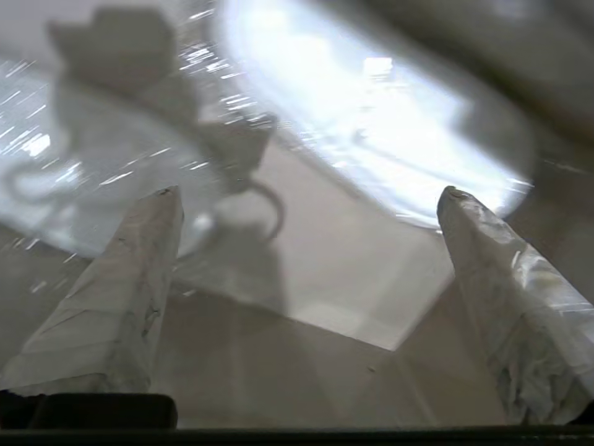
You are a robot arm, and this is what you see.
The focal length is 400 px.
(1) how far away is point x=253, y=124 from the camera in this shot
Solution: 0.283 meters or so.
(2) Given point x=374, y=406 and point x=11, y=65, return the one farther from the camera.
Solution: Point x=374, y=406 is the more distant one.
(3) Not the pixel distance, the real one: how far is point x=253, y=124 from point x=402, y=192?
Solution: That's roughly 0.129 meters.
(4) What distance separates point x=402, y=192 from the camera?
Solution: Close to 0.319 meters.
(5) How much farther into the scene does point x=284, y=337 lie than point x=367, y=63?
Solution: Estimated 0.059 meters.
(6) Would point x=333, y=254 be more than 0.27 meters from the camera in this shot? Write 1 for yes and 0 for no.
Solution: 1
